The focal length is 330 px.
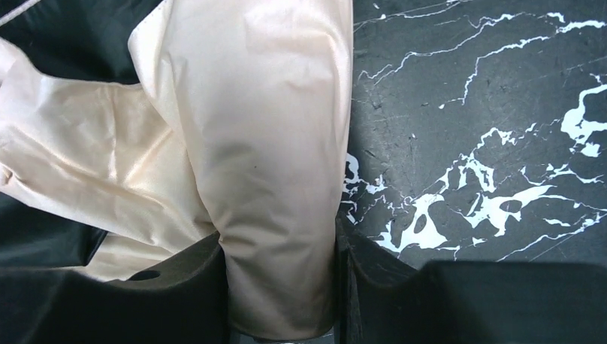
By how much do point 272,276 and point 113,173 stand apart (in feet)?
0.255

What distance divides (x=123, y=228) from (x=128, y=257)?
0.073 feet

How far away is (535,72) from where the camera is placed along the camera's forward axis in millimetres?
141

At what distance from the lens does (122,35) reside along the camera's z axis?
0.144 m

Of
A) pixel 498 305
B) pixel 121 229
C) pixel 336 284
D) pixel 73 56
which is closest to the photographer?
pixel 498 305

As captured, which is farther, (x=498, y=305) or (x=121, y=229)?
(x=121, y=229)

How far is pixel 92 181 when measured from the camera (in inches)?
4.96

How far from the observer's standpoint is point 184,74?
0.100 metres

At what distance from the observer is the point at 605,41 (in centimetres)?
13.6

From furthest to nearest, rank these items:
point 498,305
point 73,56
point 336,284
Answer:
point 73,56 > point 336,284 > point 498,305

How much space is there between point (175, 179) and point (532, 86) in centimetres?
15.7

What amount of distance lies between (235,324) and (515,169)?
0.137m

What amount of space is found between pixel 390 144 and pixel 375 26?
5.3 centimetres

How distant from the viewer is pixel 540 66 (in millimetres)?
140

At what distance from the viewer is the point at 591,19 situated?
13.5cm

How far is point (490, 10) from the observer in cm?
13.9

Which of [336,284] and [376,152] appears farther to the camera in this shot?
[376,152]

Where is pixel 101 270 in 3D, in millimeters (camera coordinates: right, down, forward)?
(-89, 43, 142)

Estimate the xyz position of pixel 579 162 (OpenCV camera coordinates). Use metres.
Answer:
(0.126, -0.004, 0.145)

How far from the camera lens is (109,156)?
0.421 ft

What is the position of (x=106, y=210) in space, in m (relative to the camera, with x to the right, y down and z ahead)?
(-0.076, 0.015, 0.125)

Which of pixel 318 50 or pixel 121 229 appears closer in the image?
pixel 318 50
